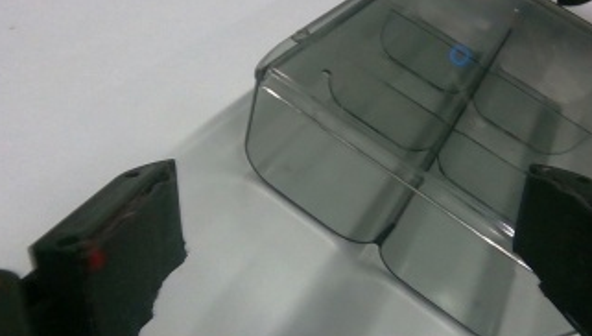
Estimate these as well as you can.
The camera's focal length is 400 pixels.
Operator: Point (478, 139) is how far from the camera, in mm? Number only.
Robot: 204
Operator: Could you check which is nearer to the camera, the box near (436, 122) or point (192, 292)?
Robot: point (192, 292)
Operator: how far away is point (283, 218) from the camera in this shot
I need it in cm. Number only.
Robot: 15.1
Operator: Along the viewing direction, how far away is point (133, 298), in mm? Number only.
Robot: 77
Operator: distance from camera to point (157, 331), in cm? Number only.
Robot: 11.9
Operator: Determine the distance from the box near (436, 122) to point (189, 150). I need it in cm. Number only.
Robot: 12.3
